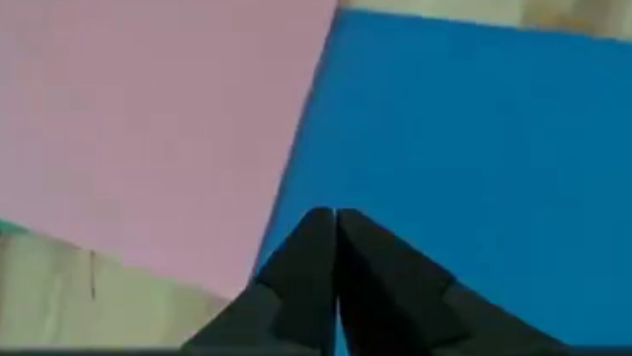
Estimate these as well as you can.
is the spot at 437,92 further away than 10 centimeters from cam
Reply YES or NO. YES
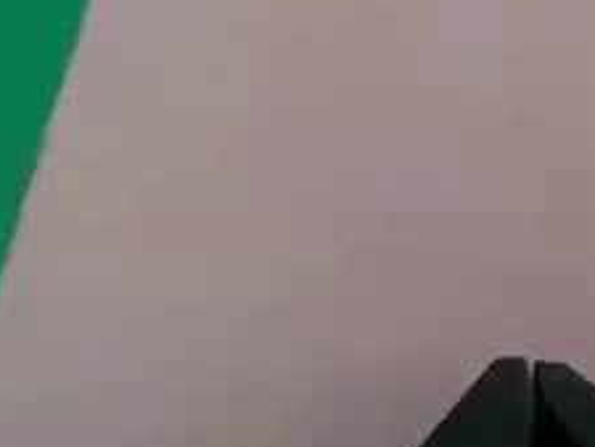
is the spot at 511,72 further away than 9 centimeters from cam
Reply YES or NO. YES
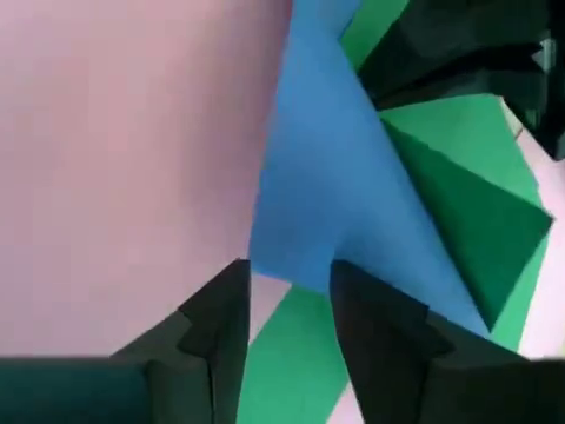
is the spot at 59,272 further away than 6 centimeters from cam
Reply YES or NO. YES
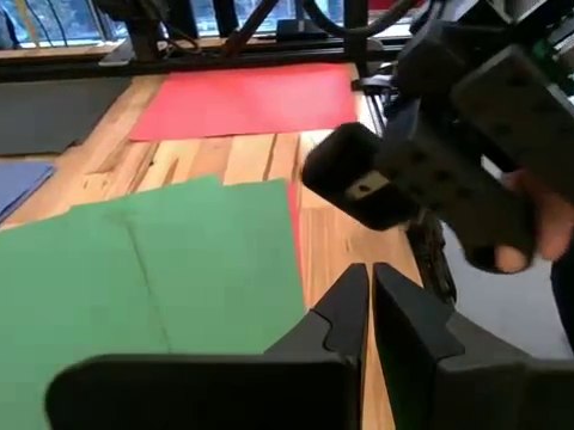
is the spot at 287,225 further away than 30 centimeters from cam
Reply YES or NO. YES
